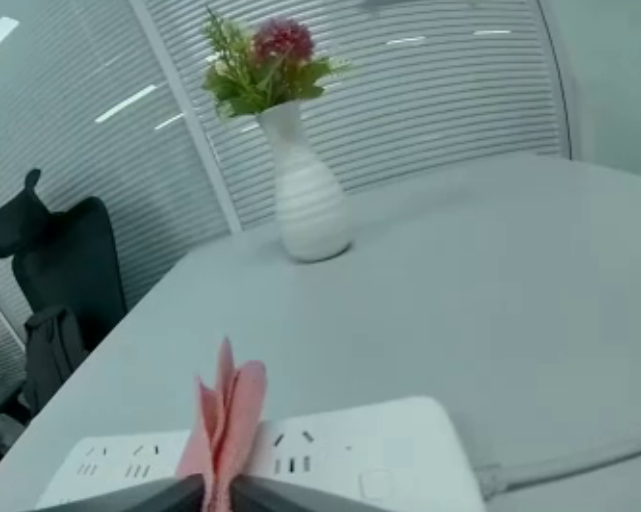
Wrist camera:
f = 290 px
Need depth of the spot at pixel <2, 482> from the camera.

Approximately 102 millimetres

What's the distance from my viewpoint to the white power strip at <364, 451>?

Approximately 105 millimetres

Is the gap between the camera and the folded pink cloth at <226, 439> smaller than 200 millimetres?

Yes

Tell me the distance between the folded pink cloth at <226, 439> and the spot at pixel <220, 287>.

Approximately 361 millimetres

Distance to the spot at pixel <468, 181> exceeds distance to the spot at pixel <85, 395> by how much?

Approximately 410 millimetres

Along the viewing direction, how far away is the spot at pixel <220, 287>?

Approximately 427 millimetres

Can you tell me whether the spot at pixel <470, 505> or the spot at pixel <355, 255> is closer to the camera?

The spot at pixel <470, 505>

